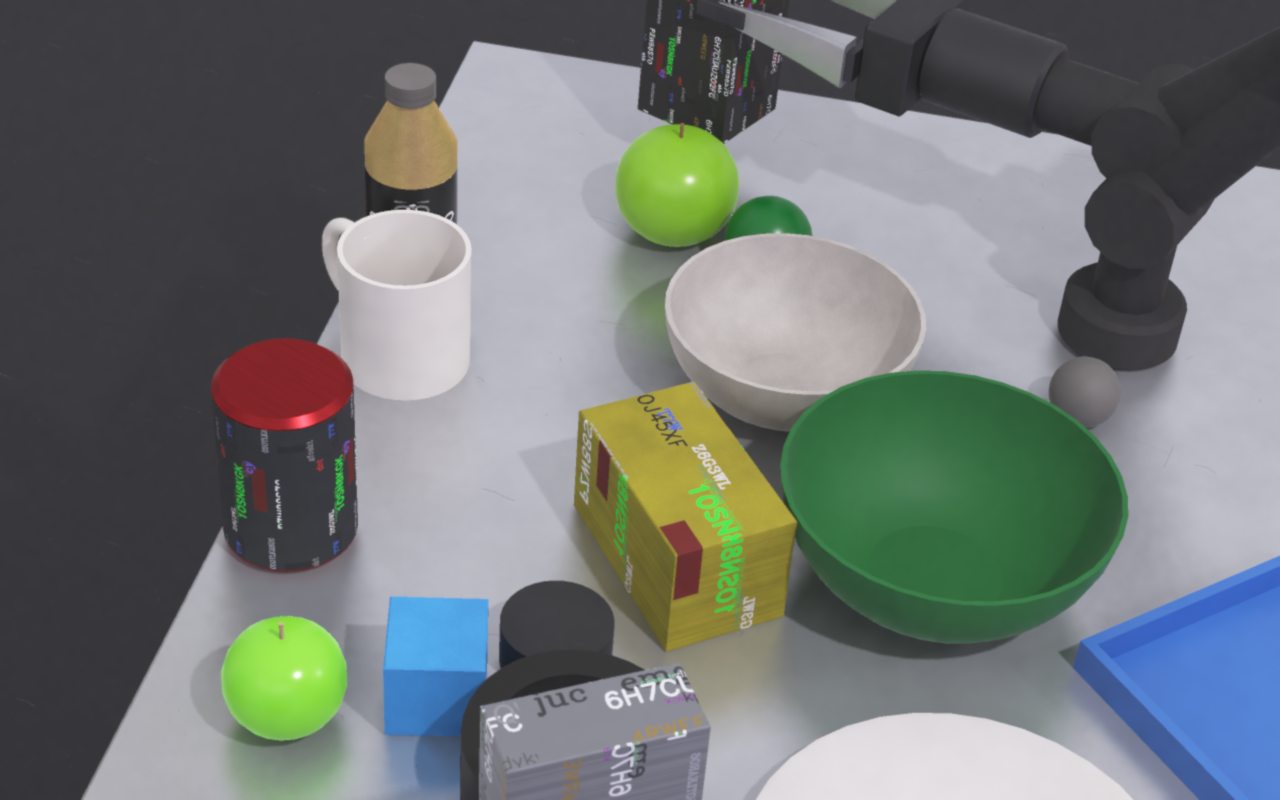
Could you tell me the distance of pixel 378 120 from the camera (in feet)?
4.303

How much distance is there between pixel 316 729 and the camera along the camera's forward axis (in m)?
1.086

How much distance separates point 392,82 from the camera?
4.234 feet

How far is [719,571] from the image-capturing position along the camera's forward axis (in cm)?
113.8

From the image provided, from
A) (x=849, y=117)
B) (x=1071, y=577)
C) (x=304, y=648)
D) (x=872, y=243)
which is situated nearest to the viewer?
(x=304, y=648)

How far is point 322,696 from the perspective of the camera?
107.2cm

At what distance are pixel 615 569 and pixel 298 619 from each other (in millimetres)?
194

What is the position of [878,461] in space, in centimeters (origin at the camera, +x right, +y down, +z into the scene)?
(13.6, 3.5, 124.9)

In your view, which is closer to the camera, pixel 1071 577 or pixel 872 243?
pixel 1071 577

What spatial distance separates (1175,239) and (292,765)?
0.602 m

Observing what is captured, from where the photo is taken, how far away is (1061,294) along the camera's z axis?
1.427 m

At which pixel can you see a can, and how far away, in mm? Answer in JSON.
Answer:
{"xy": [286, 454], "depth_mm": 1130}

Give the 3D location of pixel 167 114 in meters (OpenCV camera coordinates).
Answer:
(-0.609, -0.368, 2.812)

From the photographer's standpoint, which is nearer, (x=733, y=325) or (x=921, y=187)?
(x=733, y=325)

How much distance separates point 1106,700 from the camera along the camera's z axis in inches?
45.34

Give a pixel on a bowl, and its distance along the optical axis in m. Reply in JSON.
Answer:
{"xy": [788, 323], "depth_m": 1.365}

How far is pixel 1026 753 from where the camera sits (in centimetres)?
110.1

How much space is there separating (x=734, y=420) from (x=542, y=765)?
0.463 m

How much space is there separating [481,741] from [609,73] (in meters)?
0.791
